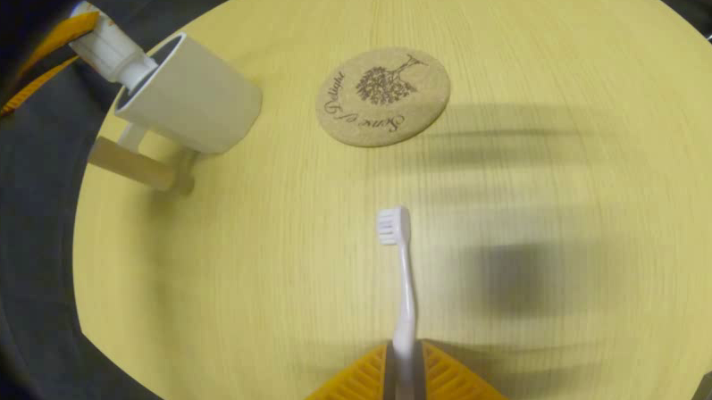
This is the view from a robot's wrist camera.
Could you tell me how far apart the wooden table at (633,213) and the point at (373,94) really are?
a. 7 inches b. 2 inches c. 4 inches
=> a
What is the depth value of the white toothbrush at (407,295), in inches? Round it.
=> 5 inches
Report the depth value at the point at (594,230).
a. 8 inches b. 2 inches c. 4 inches d. 14 inches
=> c
Between the round cork coaster at (382,95) and the wooden table at (633,213), which is further from where the shot was taken?
a. the wooden table b. the round cork coaster
=> b
